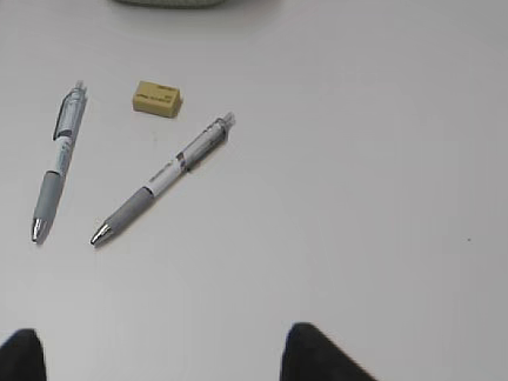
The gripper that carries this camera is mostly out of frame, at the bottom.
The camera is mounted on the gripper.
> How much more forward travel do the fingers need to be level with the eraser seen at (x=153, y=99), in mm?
It's 343 mm.
